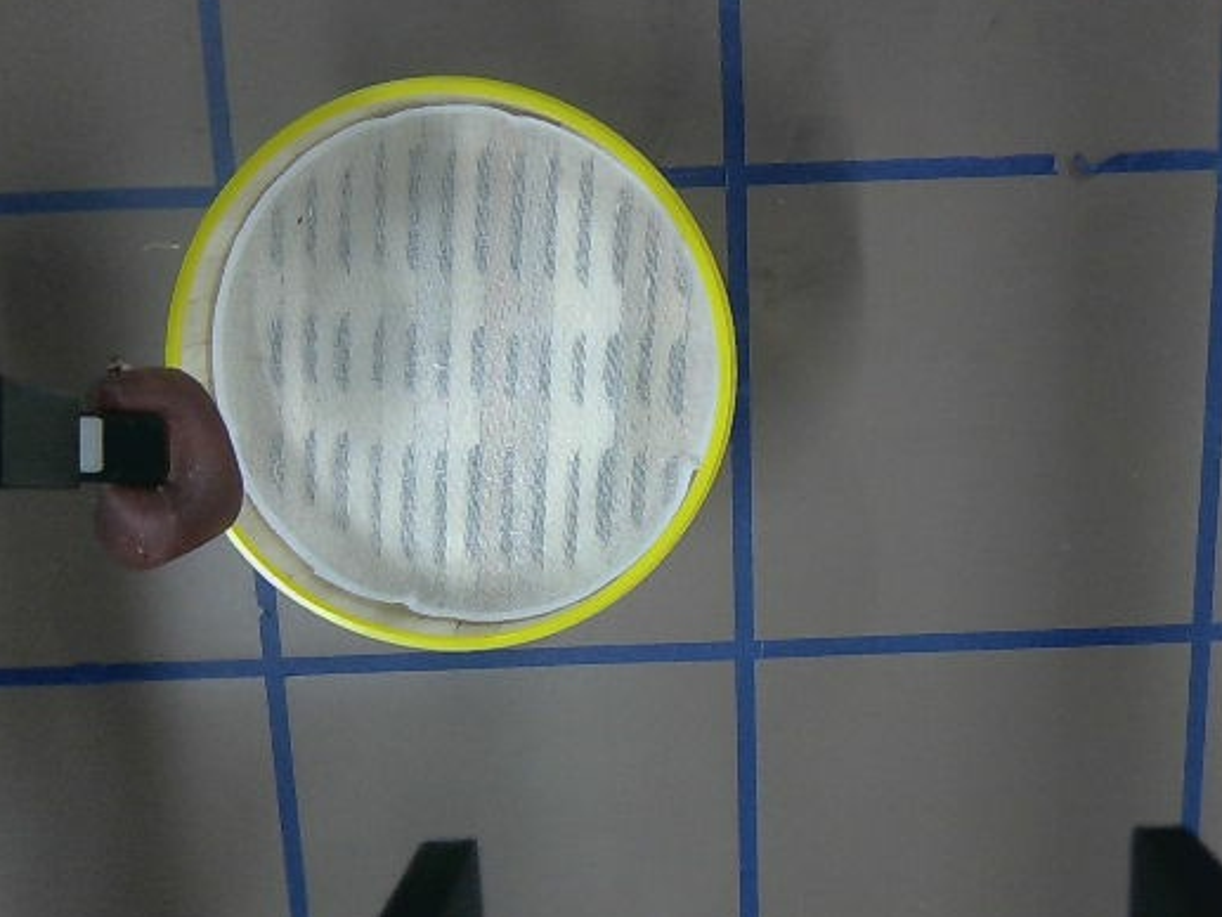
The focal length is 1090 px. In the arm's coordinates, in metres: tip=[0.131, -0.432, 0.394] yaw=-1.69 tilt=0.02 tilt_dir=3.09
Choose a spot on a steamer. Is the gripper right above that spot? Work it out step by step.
Steamer: pixel (464, 424)
Spot straight below the gripper: (742, 488)
Gap right in the picture ~ -0.118 m
Gap up in the picture ~ 0.041 m
Picture right, in the arm's axes = (cos(yaw), sin(yaw)) = (cos(-1.69), sin(-1.69)) = (-0.119, -0.993)
Picture up, in the arm's axes = (-sin(yaw), cos(yaw)) = (0.993, -0.119)
Move = gap right * picture right + gap up * picture up = -0.118 * (-0.119, -0.993) + 0.041 * (0.993, -0.119) = (0.055, 0.112) m
New position = tip + move = (0.131, -0.432) + (0.055, 0.112) = (0.186, -0.320) m
Distance to move = sqrt(0.055**2 + 0.112**2) = 0.125 m
Lined up (within 0.02 m)? 0.125 >= 0.02, so no
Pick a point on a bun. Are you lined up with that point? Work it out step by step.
Bun: pixel (161, 497)
Spot straight below the gripper: (742, 488)
Gap right in the picture ~ -0.193 m
Gap up in the picture ~ 0.027 m
Picture right, in the arm's axes = (cos(yaw), sin(yaw)) = (cos(-1.69), sin(-1.69)) = (-0.119, -0.993)
Picture up, in the arm's axes = (-sin(yaw), cos(yaw)) = (0.993, -0.119)
Move = gap right * picture right + gap up * picture up = -0.193 * (-0.119, -0.993) + 0.027 * (0.993, -0.119) = (0.050, 0.188) m
New position = tip + move = (0.131, -0.432) + (0.050, 0.188) = (0.181, -0.244) m
Distance to move = sqrt(0.050**2 + 0.188**2) = 0.195 m
Lined up (within 0.02 m)? 0.195 >= 0.02, so no
